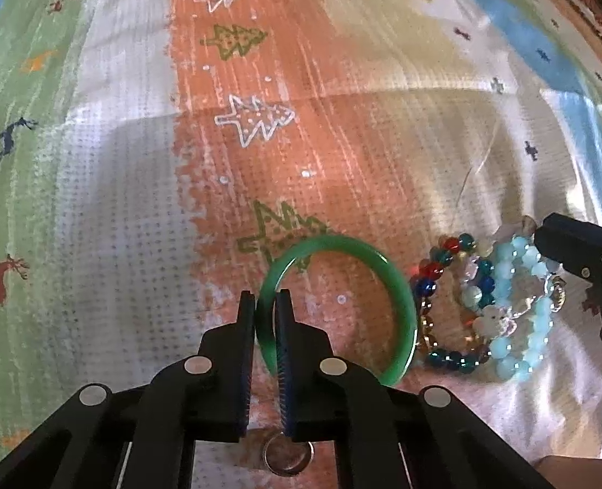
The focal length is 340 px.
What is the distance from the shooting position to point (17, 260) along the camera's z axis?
0.116m

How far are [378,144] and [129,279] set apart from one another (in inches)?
5.55

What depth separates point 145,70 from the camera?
0.540 feet

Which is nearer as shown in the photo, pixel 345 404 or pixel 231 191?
pixel 345 404

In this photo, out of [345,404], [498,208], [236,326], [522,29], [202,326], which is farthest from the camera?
[522,29]

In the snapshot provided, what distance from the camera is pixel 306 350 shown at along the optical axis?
3.48 inches

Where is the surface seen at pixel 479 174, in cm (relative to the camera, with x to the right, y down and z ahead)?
(10.7, -3.9, 17.8)

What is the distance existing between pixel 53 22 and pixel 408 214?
29.3 cm

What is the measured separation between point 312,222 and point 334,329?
0.049 metres

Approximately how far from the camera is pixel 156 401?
63mm

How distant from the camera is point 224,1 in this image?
19.6cm

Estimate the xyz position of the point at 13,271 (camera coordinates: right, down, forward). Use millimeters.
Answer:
(-132, 16, 114)

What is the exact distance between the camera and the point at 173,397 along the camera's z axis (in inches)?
2.55

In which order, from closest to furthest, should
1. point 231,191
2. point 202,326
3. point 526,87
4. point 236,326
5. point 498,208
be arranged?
point 236,326, point 202,326, point 231,191, point 498,208, point 526,87

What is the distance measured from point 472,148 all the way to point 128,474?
219 mm

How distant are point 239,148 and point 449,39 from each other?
0.204 meters

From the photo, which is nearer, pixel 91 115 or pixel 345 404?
pixel 345 404

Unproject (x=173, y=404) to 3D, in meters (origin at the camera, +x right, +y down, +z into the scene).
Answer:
(-0.026, 0.035, 0.063)

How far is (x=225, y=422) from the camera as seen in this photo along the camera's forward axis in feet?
0.216

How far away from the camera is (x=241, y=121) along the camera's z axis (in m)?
0.163

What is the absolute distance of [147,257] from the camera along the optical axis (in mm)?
131

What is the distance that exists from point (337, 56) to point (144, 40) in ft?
0.418
